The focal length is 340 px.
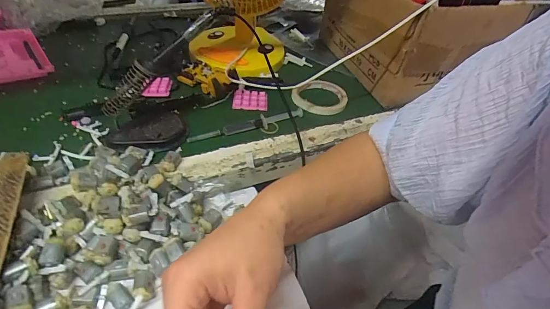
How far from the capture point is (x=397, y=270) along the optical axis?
87.1cm

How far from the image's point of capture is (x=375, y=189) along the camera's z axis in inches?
14.43

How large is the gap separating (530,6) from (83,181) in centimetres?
71.6

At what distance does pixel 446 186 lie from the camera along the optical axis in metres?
0.285

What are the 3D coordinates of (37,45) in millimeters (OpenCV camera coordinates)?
(-440, -202, 632)

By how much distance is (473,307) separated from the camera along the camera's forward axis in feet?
0.820

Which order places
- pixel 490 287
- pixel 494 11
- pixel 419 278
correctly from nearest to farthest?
1. pixel 490 287
2. pixel 494 11
3. pixel 419 278

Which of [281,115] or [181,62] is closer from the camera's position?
[281,115]

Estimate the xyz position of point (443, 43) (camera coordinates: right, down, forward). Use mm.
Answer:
(271, -180, 551)

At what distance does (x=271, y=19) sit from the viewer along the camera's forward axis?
2.573 ft

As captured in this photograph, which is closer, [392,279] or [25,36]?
[25,36]

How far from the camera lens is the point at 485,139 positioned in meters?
0.260

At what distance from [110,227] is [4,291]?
10.0 centimetres

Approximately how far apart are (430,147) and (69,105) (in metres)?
0.534

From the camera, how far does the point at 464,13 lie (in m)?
0.524

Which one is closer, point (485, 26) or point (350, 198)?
point (350, 198)

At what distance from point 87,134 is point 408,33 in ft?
1.666

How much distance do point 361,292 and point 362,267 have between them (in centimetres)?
10.8

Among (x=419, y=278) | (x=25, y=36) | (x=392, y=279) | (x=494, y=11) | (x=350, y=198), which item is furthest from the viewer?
(x=392, y=279)

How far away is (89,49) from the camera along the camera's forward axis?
0.703 meters

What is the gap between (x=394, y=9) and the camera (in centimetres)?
59.2

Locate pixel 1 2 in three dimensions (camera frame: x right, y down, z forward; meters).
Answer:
(-0.547, -0.305, 0.683)

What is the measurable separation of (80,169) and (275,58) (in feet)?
1.383
